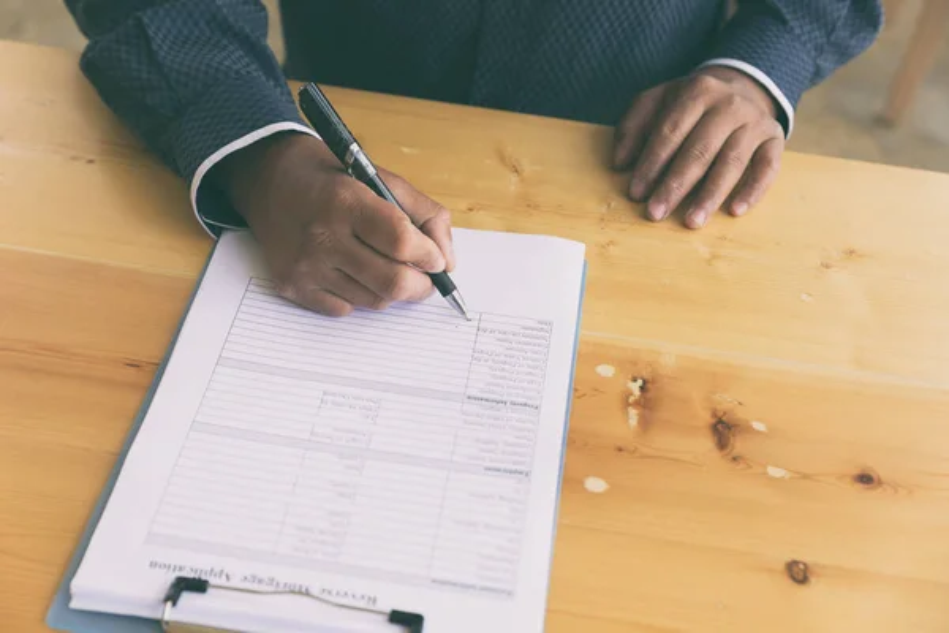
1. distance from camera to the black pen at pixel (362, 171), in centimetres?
Estimated at 60.4 centimetres.
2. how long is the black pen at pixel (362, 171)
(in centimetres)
13.2 centimetres or so.
